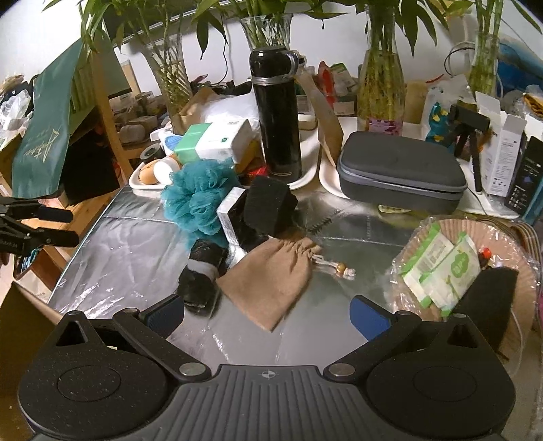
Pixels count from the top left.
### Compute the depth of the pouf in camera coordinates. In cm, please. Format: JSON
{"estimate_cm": 36.0}

